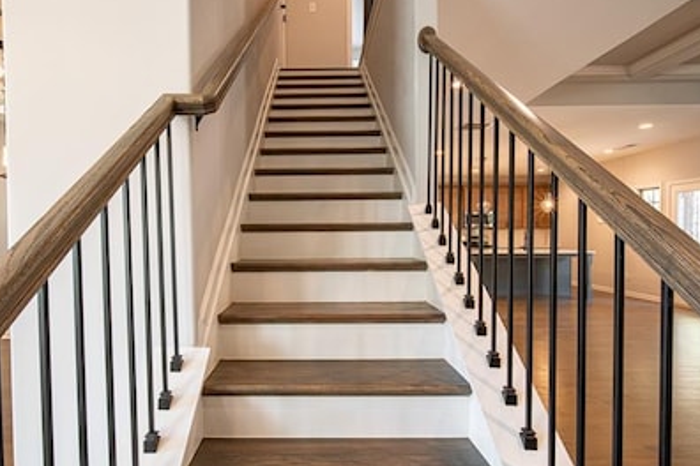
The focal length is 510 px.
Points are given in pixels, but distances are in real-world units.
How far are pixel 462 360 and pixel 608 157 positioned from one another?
958 centimetres

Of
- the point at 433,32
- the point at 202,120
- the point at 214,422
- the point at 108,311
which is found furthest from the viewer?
the point at 433,32

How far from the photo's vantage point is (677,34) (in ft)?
15.8

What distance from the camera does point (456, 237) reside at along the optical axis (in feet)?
7.29

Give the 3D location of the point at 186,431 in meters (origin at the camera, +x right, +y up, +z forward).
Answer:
(-0.47, -0.57, 1.40)

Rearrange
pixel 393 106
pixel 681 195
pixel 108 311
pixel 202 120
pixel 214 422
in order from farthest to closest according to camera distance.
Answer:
1. pixel 681 195
2. pixel 393 106
3. pixel 202 120
4. pixel 214 422
5. pixel 108 311

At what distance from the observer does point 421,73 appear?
8.86 ft

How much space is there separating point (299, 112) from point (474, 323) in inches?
123

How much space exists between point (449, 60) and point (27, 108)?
61.0 inches

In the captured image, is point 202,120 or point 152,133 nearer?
point 152,133

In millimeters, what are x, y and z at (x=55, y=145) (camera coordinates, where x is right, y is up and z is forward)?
(-995, 293, 1646)

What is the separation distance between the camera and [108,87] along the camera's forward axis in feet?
5.45

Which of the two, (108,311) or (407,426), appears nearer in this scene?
(108,311)

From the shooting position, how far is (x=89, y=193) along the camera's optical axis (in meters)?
1.01

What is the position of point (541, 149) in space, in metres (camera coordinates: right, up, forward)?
(0.45, 0.20, 1.27)

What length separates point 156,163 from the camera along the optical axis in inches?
56.6

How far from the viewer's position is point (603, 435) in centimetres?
295

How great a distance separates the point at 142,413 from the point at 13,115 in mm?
1082

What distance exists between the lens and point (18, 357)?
161 centimetres

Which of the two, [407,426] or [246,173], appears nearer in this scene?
[407,426]

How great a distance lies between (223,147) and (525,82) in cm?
314

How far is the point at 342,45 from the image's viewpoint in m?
8.17

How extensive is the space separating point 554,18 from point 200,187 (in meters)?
2.72
